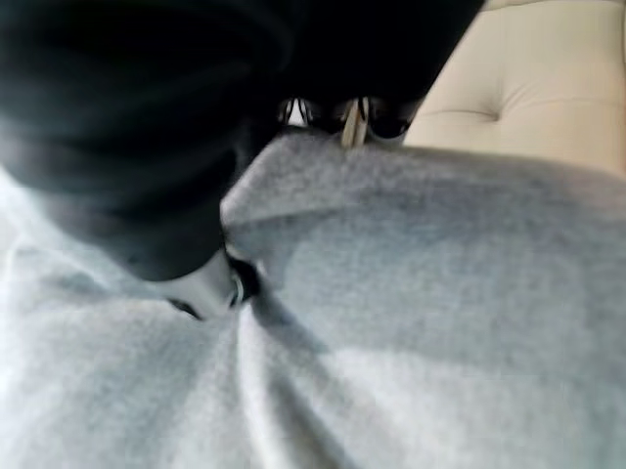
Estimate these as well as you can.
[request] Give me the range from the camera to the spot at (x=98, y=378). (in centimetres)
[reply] around 8.9 centimetres
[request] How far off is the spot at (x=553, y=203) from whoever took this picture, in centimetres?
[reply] around 8.1 centimetres
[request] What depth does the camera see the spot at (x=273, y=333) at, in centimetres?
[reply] around 8.9 centimetres
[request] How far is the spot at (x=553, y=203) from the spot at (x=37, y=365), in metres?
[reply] around 0.153 metres
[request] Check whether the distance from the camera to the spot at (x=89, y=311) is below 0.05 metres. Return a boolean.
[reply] false
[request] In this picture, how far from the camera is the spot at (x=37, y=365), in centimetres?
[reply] around 9.3 centimetres
